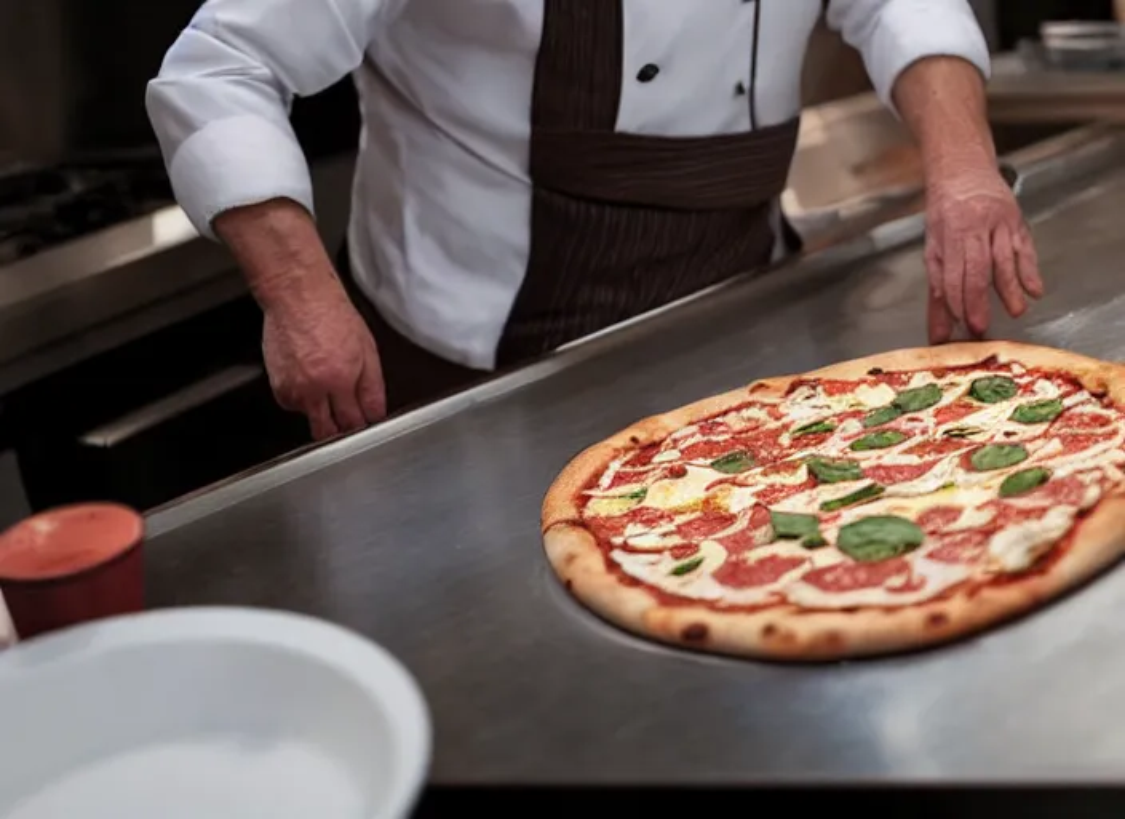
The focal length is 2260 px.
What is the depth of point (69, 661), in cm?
118.1
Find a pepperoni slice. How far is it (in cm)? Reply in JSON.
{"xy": [857, 575], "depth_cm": 127.9}
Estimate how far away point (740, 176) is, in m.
1.765
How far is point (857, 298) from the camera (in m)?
1.693
